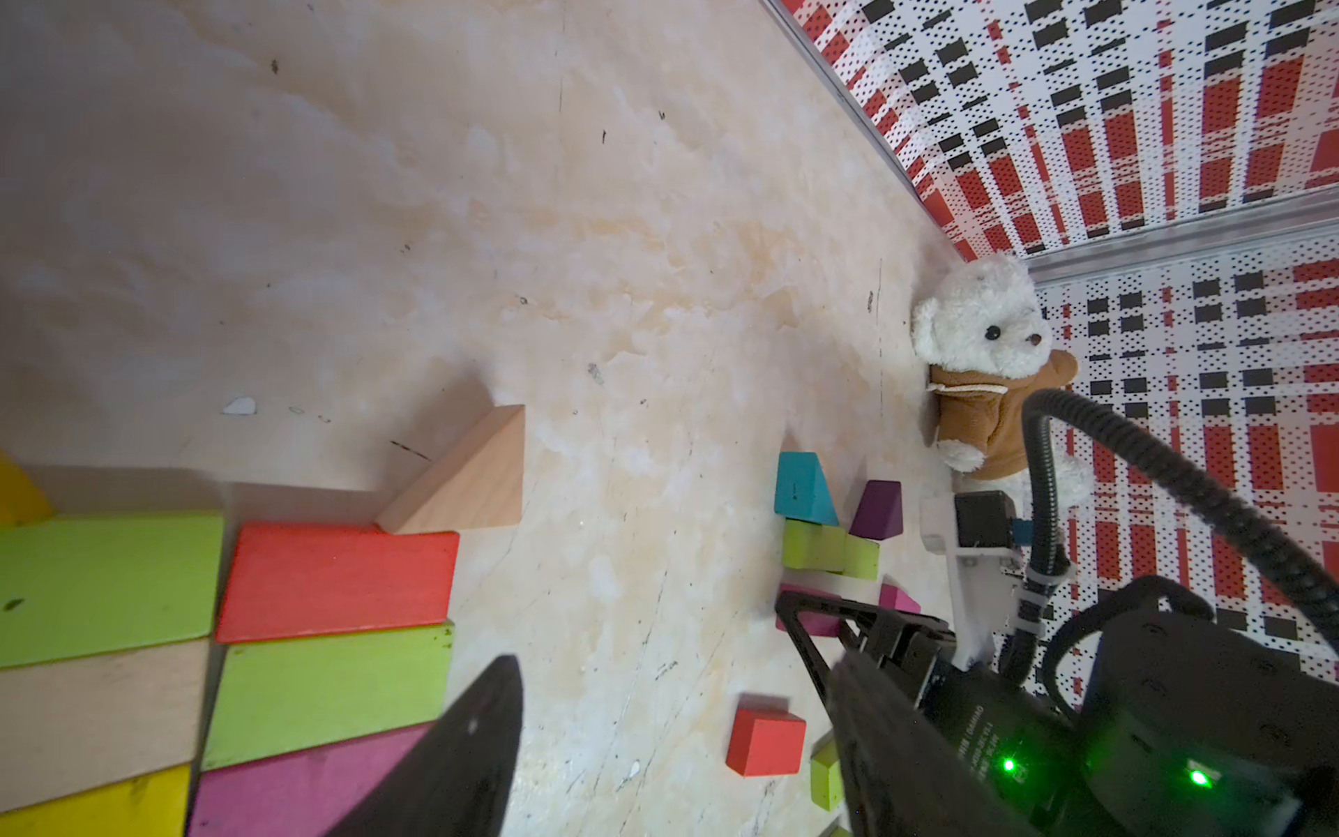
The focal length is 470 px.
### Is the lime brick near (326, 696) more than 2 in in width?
no

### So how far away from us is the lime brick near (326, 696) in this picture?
That's 5.5 in.

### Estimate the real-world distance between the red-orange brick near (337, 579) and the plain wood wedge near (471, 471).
1.9 in

